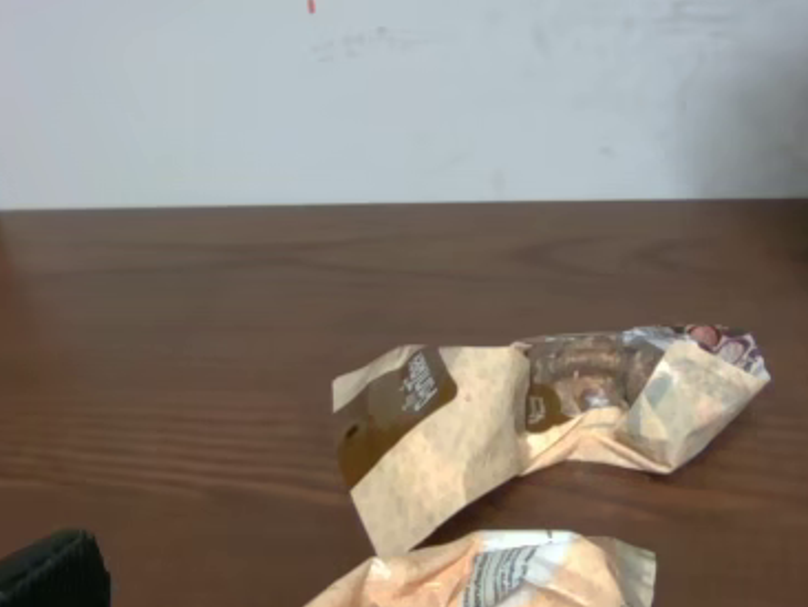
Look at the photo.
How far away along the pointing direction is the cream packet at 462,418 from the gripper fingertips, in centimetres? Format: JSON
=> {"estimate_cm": 18.1}
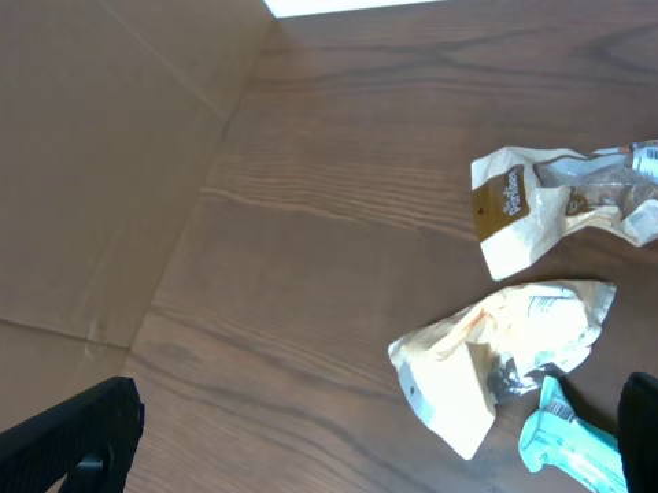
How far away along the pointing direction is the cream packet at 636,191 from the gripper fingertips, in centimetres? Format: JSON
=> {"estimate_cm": 29.6}
